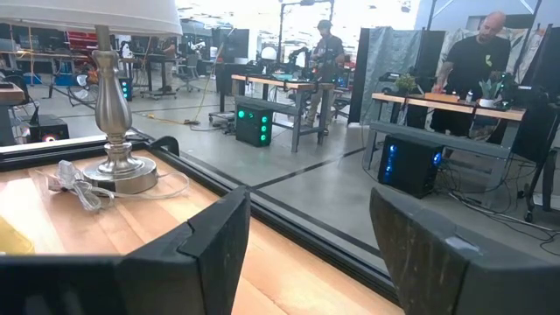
Determine if the end effector, advanced 13 centimetres along its pointing direction, would still be short of the yellow tray @ (16,245). (yes/no) Answer: yes
Where does the yellow tray @ (16,245) lie vertically with respect to the gripper's line of approach, according to the wrist camera? Answer: down by 17.4 centimetres
Tell me the sideways distance I'd have to cover to line up with the yellow tray @ (16,245). Answer: left by 35.0 centimetres
